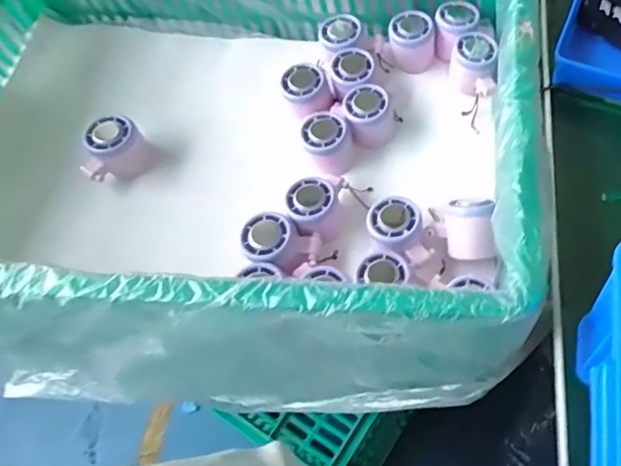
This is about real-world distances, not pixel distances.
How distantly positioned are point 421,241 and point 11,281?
0.342 meters

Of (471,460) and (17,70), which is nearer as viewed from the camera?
(17,70)

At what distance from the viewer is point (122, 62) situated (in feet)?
2.530

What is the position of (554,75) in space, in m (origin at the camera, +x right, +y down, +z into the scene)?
(0.242, -0.157, 0.484)

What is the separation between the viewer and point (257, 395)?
0.644 metres

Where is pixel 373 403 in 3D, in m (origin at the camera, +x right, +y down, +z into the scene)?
(0.072, 0.182, 0.569)

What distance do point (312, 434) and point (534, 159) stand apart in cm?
50.0

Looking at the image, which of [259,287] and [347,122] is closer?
[259,287]

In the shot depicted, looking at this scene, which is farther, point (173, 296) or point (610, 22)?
point (610, 22)

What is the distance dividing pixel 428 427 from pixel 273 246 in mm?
674

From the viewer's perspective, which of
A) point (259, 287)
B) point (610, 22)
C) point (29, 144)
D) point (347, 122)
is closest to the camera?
point (259, 287)

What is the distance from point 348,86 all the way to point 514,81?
9.21 inches

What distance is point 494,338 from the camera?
390mm

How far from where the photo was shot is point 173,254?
2.535ft

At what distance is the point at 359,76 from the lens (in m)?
0.622

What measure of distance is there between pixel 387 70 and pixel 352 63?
6.7cm

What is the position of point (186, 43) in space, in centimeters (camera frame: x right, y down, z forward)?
(-15.9, -26.1, 78.1)

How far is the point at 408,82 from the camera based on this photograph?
2.093 ft

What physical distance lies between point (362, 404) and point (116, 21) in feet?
2.002

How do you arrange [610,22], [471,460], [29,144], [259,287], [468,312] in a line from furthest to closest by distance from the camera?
[471,460] → [29,144] → [610,22] → [259,287] → [468,312]

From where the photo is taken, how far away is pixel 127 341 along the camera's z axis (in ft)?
1.796

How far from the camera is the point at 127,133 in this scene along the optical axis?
0.655 m

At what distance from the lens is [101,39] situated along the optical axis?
783 millimetres
